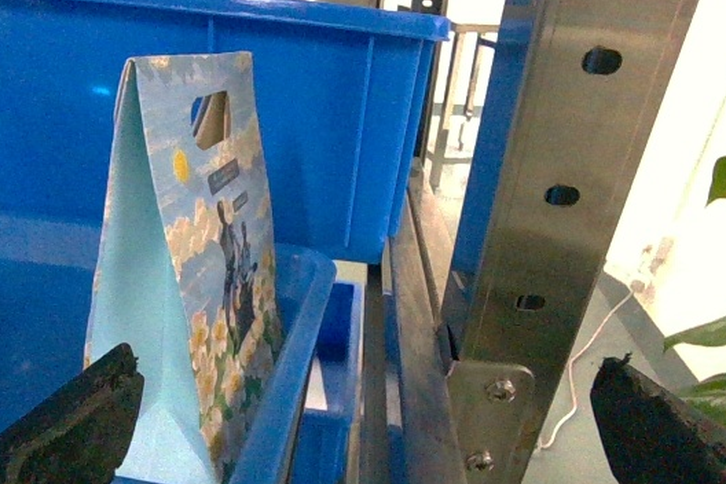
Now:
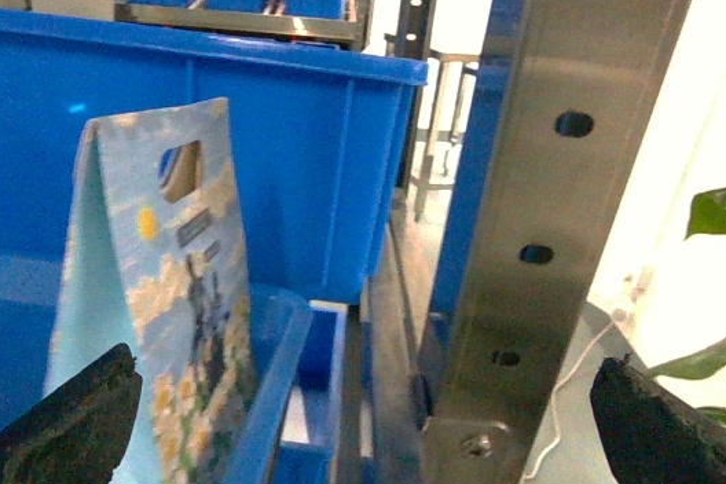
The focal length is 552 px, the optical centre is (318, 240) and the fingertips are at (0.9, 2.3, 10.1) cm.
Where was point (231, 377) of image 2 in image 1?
[260, 327]
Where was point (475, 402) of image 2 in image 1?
[499, 346]
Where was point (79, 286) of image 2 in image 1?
[119, 224]
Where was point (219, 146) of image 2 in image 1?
[244, 99]
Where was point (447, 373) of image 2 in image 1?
[471, 318]
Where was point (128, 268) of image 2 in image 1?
[165, 207]
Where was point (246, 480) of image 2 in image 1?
[276, 425]
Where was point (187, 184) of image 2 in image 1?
[216, 133]
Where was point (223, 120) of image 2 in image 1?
[248, 73]
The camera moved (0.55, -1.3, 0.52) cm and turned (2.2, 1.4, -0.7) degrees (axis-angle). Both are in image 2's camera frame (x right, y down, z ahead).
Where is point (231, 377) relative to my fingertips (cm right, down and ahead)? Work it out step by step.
Same point in image 1: (260, 327)
Lens distortion: small
With the camera's turn undone = (260, 327) rotated by (-2.2, -1.4, 0.7) degrees = (245, 348)
Shift in y = 348 − 377 = -29 px
Pixels from centre = 348 − 240 = 108 px
Depth = (focal length × move down − pixels from centre × move ahead) ÷ shift = (552 × (-1.3) − 108 × 0.52) ÷ (-29) = (-717.6 − 56.16) ÷ (-29) = -773.76 ÷ (-29) = 26.7 cm
Right of the camera = (x − centre x) × depth ÷ focal length = (231 − 318) × 26.7 ÷ 552 = -4.2 cm
Down from the camera = (y − centre y) × depth ÷ focal length = (377 − 240) × 26.7 ÷ 552 = 6.6 cm
Offset = (right, down, depth) − fingertips = (-4.2, 6.6, 26.7) − (0.9, 2.3, 10.1) = (-5.1, 4.3, 16.6) cm
Between the fingers? no
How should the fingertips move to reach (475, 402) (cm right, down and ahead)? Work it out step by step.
Same point in image 1: (499, 346)
Lens distortion: small
With the camera's turn undone = (499, 346) rotated by (-2.2, -1.4, 0.7) degrees = (484, 369)
Shift in y = 369 − 402 = -33 px
Pixels from centre = 369 − 240 = 129 px
Depth = (focal length × move down − pixels from centre × move ahead) ÷ shift = (552 × (-1.3) − 129 × 0.52) ÷ (-33) = (-717.6 − 67.08) ÷ (-33) = -784.68 ÷ (-33) = 23.8 cm
Right of the camera = (x − centre x) × depth ÷ focal length = (475 − 318) × 23.8 ÷ 552 = 6.8 cm
Down from the camera = (y − centre y) × depth ÷ focal length = (402 − 240) × 23.8 ÷ 552 = 7.0 cm
Offset = (right, down, depth) − fingertips = (6.8, 7.0, 23.8) − (0.9, 2.3, 10.1) = (5.9, 4.7, 13.7) cm
Between the fingers? no
